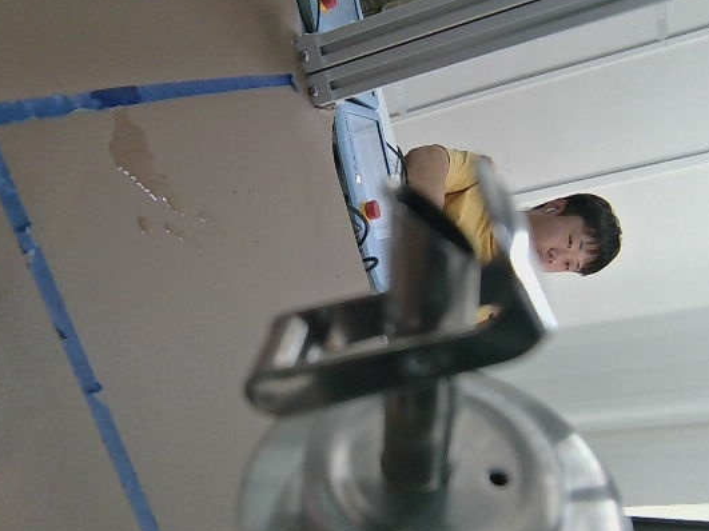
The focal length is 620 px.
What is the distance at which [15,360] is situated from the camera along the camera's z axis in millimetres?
248

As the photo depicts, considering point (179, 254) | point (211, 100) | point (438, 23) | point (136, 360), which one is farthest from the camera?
point (438, 23)

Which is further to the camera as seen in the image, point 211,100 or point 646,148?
point 646,148

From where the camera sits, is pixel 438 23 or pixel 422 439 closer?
pixel 422 439

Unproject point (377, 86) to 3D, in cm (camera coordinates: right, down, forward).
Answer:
(2.1, -16.5, 57.2)

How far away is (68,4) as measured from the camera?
0.316 m

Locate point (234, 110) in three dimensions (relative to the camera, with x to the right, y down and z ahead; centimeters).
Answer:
(-9.0, -11.6, 46.1)

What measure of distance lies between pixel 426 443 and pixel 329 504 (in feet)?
0.098

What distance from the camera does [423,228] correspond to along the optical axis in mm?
135

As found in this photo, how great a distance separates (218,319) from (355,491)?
24.9cm

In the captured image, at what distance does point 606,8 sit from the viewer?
501mm

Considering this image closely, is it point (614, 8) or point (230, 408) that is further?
point (614, 8)

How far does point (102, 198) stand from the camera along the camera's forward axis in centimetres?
31.3

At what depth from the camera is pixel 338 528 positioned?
5.98 inches

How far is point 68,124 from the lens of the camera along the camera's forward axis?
0.301 metres

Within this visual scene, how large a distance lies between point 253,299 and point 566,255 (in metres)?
1.234

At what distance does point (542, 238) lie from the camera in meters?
1.519

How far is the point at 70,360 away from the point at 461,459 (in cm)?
19.1

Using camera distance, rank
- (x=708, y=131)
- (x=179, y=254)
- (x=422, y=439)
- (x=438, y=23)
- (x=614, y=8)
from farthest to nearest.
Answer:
(x=708, y=131) > (x=438, y=23) > (x=614, y=8) > (x=179, y=254) > (x=422, y=439)

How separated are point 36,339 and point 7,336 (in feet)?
0.046

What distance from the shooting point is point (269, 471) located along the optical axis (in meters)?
0.174

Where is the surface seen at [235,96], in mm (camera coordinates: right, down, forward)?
(-90, -127, 468)

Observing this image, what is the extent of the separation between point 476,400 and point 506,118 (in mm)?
2340
